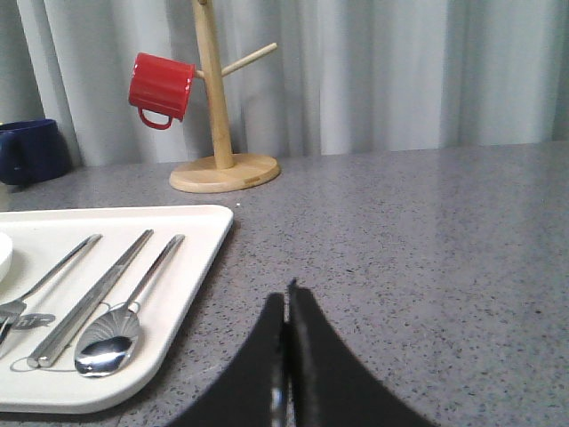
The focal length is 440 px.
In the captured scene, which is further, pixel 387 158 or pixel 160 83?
pixel 387 158

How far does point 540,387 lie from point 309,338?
0.640 feet

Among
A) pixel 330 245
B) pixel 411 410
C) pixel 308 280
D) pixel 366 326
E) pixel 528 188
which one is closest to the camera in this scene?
pixel 411 410

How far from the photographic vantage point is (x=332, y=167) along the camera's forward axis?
1.957ft

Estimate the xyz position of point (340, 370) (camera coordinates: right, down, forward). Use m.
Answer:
(0.010, 0.029, 0.076)

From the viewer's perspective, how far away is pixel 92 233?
441 millimetres

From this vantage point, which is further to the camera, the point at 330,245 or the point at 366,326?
the point at 330,245

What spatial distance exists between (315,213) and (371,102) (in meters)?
0.272

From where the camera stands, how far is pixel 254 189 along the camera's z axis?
0.536 meters

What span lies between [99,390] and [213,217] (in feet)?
0.747

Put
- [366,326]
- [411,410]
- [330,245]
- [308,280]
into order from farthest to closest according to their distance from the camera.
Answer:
[330,245]
[308,280]
[366,326]
[411,410]

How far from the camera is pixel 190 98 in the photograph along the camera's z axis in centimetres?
66.0

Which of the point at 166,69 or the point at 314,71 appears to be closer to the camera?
the point at 166,69

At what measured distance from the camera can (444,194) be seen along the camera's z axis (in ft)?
1.565

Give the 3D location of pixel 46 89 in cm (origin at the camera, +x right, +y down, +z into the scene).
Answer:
(-36.4, -17.6, 68.3)

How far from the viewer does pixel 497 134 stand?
0.647 m

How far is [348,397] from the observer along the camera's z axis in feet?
0.223

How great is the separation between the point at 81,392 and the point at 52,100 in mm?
576

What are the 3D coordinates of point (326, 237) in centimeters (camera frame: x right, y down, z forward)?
(4.1, 3.2, 39.7)

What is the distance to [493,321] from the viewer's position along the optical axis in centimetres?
27.3

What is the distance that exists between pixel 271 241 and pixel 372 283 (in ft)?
0.365

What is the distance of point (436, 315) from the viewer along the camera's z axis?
0.282m

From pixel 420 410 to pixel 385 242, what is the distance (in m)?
0.181
